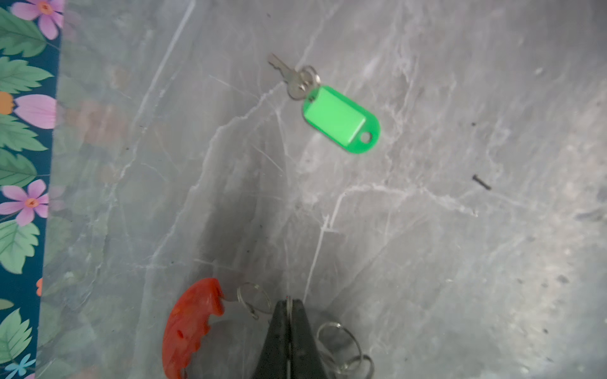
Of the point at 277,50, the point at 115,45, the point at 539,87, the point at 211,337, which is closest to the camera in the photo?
the point at 539,87

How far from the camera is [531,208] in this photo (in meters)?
0.089

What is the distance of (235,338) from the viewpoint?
158 millimetres

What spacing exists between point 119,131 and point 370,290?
26.5cm

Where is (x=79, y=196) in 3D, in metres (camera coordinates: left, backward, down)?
(0.255, -0.256, 0.005)

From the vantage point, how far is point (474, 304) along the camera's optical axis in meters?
0.098

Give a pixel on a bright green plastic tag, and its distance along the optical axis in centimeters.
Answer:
[341,119], 12.0 centimeters

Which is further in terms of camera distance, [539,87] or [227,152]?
[227,152]

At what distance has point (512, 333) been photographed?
0.304 ft

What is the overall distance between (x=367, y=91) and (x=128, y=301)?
0.278 m

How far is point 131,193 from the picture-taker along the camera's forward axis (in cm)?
21.1

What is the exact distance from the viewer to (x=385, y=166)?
4.45 inches

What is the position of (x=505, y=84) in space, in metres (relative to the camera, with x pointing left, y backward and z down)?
(-0.093, -0.092, -0.044)

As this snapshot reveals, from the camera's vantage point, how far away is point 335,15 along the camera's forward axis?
12.3 centimetres

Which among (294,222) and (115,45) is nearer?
(294,222)

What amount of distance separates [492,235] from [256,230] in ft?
0.417

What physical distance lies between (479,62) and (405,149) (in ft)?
0.150

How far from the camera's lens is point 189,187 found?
6.93 inches
